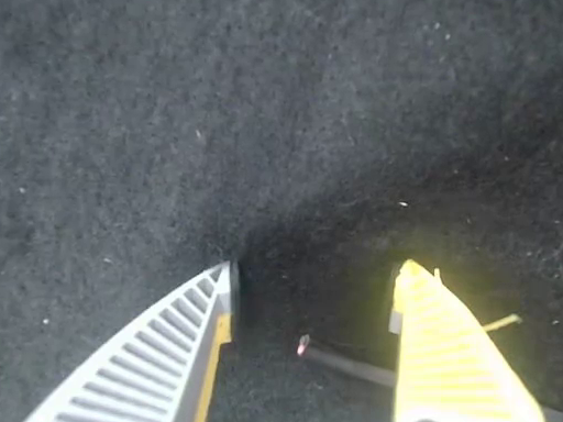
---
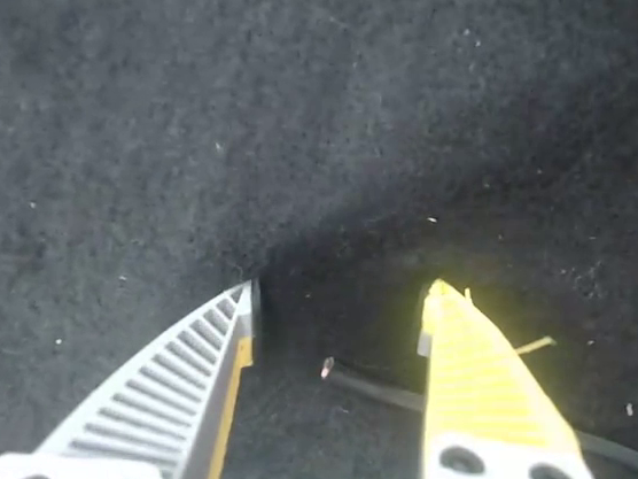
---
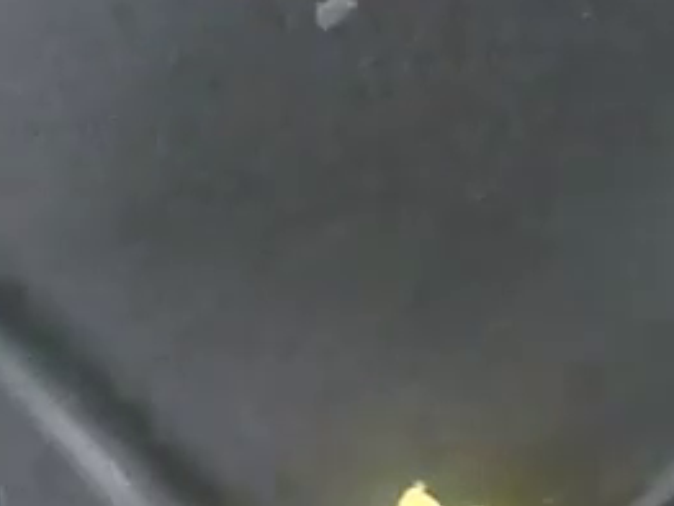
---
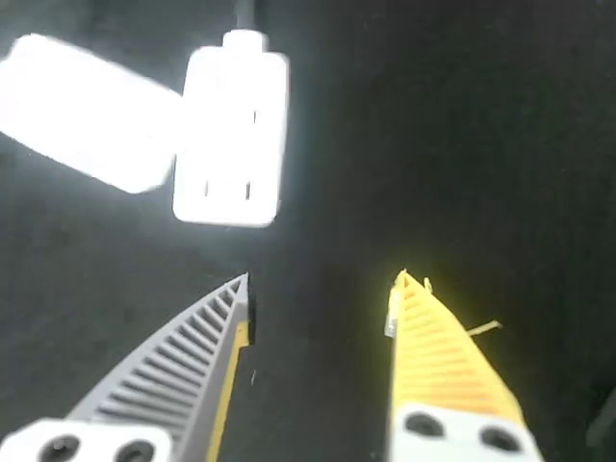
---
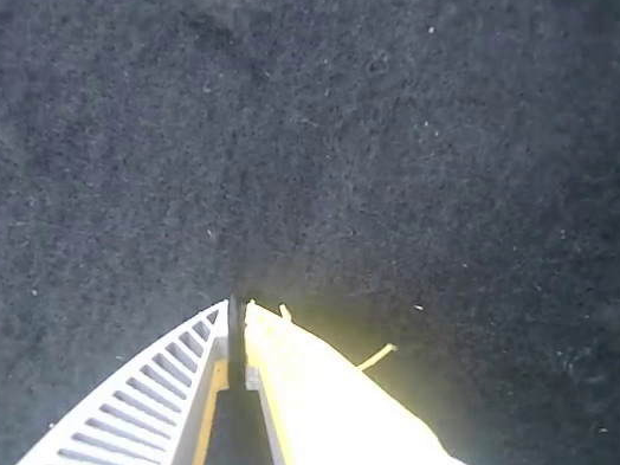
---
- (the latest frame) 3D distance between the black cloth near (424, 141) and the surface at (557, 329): 51 millimeters
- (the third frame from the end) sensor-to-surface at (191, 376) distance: 162 millimeters
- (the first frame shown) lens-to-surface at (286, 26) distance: 107 millimeters
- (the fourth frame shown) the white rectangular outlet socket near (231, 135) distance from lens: 127 millimeters
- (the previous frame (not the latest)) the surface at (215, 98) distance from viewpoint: 127 millimeters
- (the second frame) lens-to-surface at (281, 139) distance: 111 millimeters
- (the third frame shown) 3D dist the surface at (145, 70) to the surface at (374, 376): 52 millimeters
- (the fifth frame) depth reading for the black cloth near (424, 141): 123 millimeters
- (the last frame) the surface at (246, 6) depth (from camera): 126 millimeters
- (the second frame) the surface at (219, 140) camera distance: 111 millimeters
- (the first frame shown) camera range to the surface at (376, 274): 119 millimeters
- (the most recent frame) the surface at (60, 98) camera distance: 128 millimeters
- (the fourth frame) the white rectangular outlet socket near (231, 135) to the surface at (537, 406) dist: 143 millimeters
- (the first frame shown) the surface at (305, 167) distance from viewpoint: 114 millimeters
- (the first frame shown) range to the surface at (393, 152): 112 millimeters
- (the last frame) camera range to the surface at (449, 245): 122 millimeters
